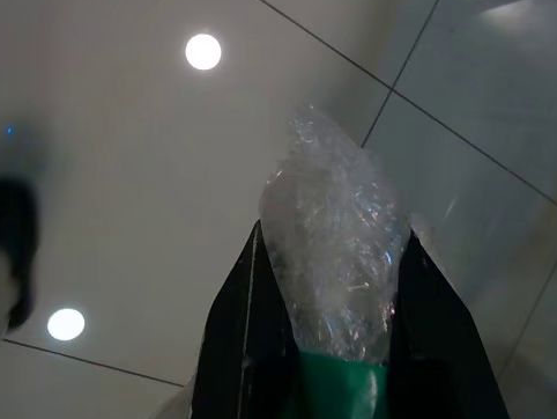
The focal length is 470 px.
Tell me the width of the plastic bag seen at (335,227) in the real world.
To fit around the plastic bag seen at (335,227), the fingers should spread 2.5 cm.

